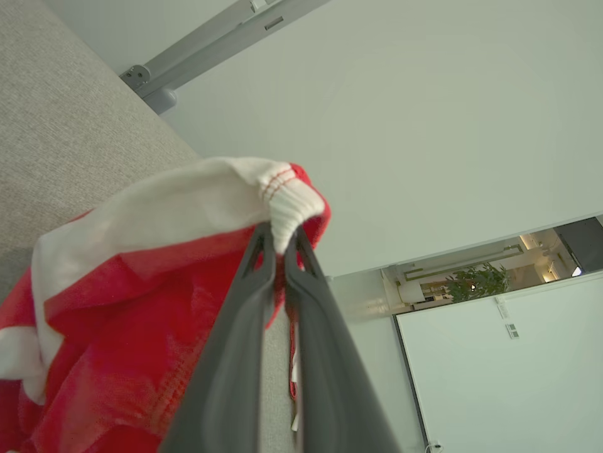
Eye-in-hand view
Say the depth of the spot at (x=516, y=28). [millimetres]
about 559 mm
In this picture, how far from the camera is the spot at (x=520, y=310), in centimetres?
about 288.1 cm
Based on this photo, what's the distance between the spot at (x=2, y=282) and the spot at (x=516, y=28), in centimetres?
about 78.3 cm
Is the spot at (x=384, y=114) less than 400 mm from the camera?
no
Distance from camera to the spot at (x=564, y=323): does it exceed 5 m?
no
